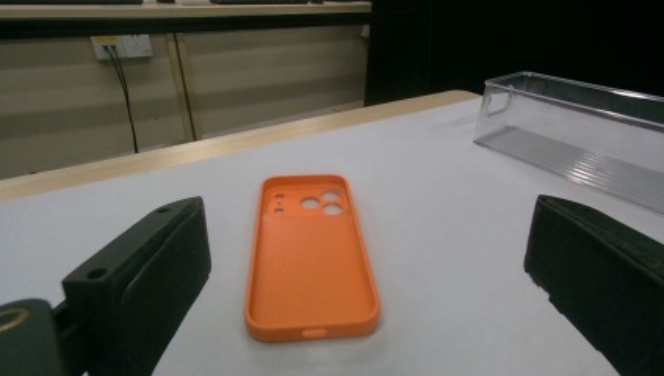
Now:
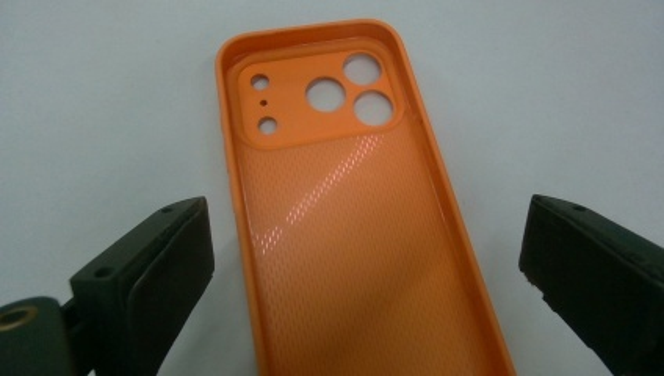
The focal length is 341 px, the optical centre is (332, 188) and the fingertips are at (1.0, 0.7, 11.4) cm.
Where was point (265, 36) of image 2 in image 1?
[285, 178]
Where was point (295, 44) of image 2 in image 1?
[299, 184]
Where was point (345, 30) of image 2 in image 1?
[323, 179]
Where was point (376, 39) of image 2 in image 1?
[338, 184]
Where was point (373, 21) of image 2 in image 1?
[336, 175]
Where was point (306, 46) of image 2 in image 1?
[305, 185]
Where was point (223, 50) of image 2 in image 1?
[265, 181]
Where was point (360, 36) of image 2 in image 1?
[331, 183]
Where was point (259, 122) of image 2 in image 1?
[275, 210]
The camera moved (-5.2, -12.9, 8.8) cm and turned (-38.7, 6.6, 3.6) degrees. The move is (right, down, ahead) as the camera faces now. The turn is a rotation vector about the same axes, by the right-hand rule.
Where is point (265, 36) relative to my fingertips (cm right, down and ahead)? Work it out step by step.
Same point in image 1: (285, 178)
Lens distortion: small
With the camera's turn undone = (285, 178) rotated by (38.7, -6.6, -3.6) degrees = (211, -101)
Disparity in y = -101 − 36 = -137 px
Pixels from centre = -101 − 188 = -289 px
Depth = (focal length × move down − pixels from centre × move ahead) ÷ disparity = (341 × (-12.9) − (-289) × 8.8) ÷ (-137) = (-4398.9 − (-2543.2)) ÷ (-137) = -1855.7 ÷ (-137) = 13.5 cm
Right of the camera = (x − centre x) × depth ÷ focal length = (265 − 332) × 13.5 ÷ 341 = -2.7 cm
Down from the camera = (y − centre y) × depth ÷ focal length = (36 − 188) × 13.5 ÷ 341 = -6.0 cm
Offset = (right, down, depth) − fingertips = (-2.7, -6.0, 13.5) − (1.0, 0.7, 11.4) = (-3.7, -6.7, 2.1) cm
Between the fingers? no
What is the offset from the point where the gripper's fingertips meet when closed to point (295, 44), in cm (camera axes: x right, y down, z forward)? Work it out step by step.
Same point in image 1: (299, 184)
Lens distortion: small
With the camera's turn undone = (299, 184) rotated by (38.7, -6.6, -3.6) degrees = (232, -91)
Disparity in y = -91 − 44 = -135 px
Pixels from centre = -91 − 188 = -279 px
Depth = (focal length × move down − pixels from centre × move ahead) ÷ disparity = (341 × (-12.9) − (-279) × 8.8) ÷ (-135) = (-4398.9 − (-2455.2)) ÷ (-135) = -1943.7 ÷ (-135) = 14.4 cm
Right of the camera = (x − centre x) × depth ÷ focal length = (295 − 332) × 14.4 ÷ 341 = -1.6 cm
Down from the camera = (y − centre y) × depth ÷ focal length = (44 − 188) × 14.4 ÷ 341 = -6.1 cm
Offset = (right, down, depth) − fingertips = (-1.6, -6.1, 14.4) − (1.0, 0.7, 11.4) = (-2.6, -6.8, 3.0) cm
Between the fingers? no
